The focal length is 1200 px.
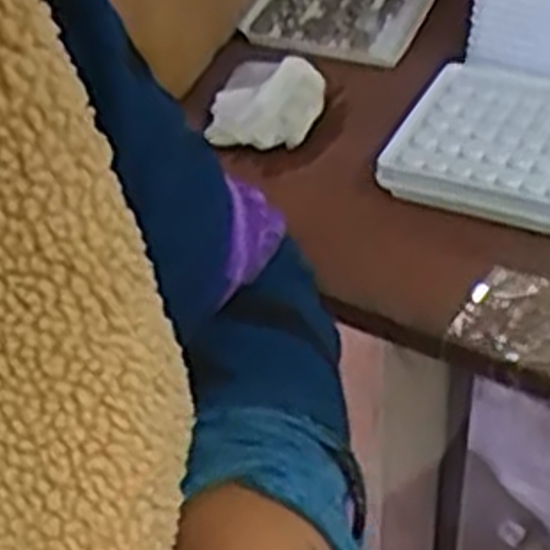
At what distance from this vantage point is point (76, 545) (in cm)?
26.1

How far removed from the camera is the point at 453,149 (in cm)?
55.2

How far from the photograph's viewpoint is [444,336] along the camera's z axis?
0.49 m

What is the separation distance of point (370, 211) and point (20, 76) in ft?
1.05

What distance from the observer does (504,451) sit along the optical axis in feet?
3.73

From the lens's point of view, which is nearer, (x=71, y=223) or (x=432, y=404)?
(x=71, y=223)

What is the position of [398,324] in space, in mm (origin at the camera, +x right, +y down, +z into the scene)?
(52, 21, 502)

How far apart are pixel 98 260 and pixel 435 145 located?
321mm

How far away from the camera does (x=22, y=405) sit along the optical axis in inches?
10.18

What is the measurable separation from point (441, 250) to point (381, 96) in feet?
0.39

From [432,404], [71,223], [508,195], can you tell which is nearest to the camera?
[71,223]

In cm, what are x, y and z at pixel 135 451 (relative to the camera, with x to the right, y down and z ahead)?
(-3.1, 3.9, 26.6)

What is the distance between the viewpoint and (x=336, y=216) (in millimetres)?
552

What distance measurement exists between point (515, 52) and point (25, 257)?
0.38m

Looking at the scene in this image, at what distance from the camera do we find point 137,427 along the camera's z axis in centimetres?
26.6

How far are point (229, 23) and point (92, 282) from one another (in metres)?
0.41

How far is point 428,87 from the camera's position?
593 mm

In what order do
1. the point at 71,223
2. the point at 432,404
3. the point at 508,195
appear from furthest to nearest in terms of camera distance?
the point at 432,404, the point at 508,195, the point at 71,223

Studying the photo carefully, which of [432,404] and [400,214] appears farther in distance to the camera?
[432,404]

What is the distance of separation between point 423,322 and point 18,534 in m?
0.27

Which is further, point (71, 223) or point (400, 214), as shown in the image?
point (400, 214)

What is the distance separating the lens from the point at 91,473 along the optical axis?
26.2 cm

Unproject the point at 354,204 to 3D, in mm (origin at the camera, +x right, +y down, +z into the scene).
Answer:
(37, -33, 557)
